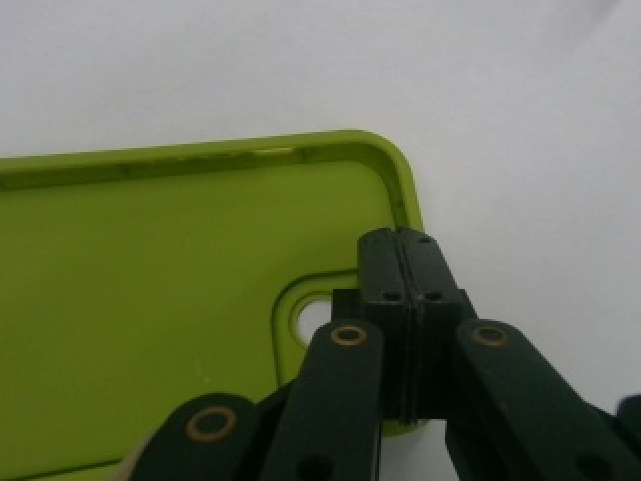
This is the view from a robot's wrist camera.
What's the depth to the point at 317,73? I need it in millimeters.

139 mm.

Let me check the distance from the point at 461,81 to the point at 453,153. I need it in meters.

0.028 m.

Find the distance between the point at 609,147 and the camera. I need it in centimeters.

13.5 cm.

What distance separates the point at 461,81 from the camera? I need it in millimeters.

141 mm.

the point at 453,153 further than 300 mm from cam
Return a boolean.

False

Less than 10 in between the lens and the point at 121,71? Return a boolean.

True

